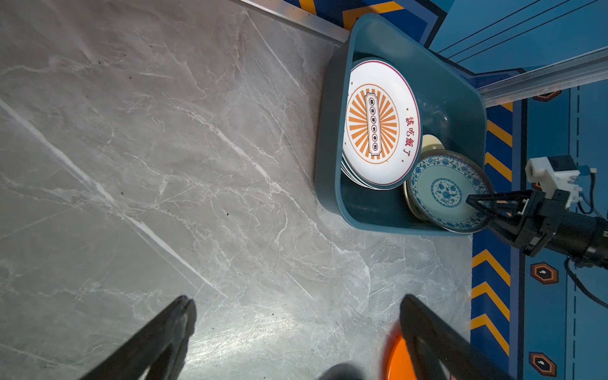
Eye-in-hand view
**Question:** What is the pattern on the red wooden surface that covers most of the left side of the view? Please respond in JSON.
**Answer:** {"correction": "The surface is grey and looks like marble rather than red wood.", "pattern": "pale veins"}

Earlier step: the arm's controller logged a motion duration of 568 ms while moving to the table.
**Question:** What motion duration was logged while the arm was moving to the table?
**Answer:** 568 ms

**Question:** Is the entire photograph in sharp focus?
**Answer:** No, the dark objects along the lower edge appear blurred, while the marbled surface and the container are fairly clear.

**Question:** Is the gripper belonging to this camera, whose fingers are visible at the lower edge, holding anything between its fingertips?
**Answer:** No, there is nothing held between the two dark fingertips at the lower edge.

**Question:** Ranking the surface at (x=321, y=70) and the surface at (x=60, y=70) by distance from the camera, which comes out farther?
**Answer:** surface at (x=321, y=70)

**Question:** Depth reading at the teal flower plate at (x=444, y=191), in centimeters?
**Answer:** 39.0

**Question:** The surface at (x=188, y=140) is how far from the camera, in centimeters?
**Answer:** 22.9

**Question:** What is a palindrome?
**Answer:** A palindrome is a word or phrase that reads the same forwards and backwards, such as "level".

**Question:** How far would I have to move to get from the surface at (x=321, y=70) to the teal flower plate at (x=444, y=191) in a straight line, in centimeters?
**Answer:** 29.8

